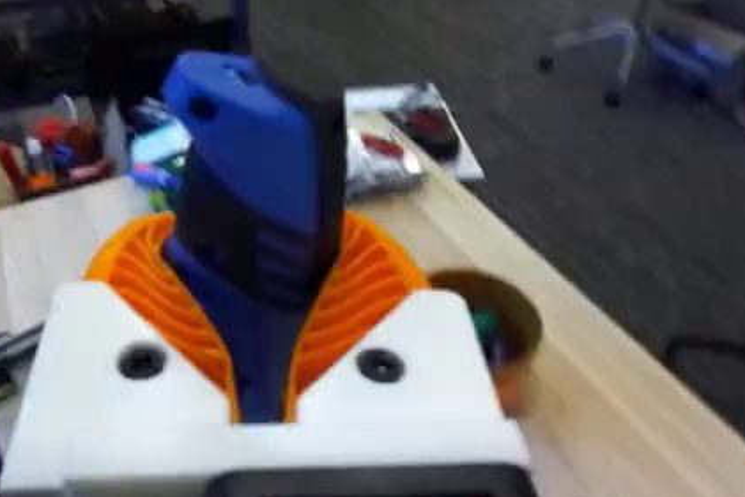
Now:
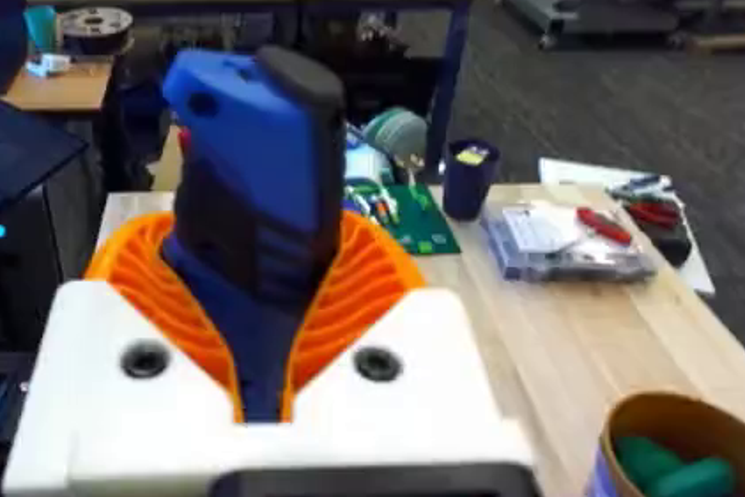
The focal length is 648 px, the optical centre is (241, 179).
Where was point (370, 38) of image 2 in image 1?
[163, 8]
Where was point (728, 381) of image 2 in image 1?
[492, 250]
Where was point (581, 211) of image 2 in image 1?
[364, 138]
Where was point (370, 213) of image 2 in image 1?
hidden
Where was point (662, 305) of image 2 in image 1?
[439, 201]
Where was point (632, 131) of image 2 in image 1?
[407, 47]
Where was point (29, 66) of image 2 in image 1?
out of view
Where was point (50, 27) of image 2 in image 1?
out of view
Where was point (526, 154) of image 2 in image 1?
[325, 87]
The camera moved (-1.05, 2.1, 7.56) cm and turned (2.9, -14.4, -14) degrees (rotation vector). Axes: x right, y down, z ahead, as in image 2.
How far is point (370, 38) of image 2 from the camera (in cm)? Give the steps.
Match in image 1: (163, 8)
Lens distortion: small
Corrected for the turn = (163, 8) rotated by (-2.9, 14.4, 14) degrees = (365, 47)
Shift in y = 47 − 38 = 9 px, too small to triangulate
Depth ≈ 272.2 cm
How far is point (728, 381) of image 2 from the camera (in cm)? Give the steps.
Match in image 1: (492, 250)
Lens distortion: small
Corrected for the turn = (492, 250) rotated by (-2.9, 14.4, 14) degrees = (672, 385)
Shift in x = 672 − 728 = -56 px
Pixels from centre = 672 − 241 = 431 px
Depth = (focal length × move right − pixels from centre × move ahead) ÷ shift = (648 × (-1.05) − 431 × 7.56) ÷ (-56) = (-680.4 − 3258.36) ÷ (-56) = -3938.76 ÷ (-56) = 70.3 cm
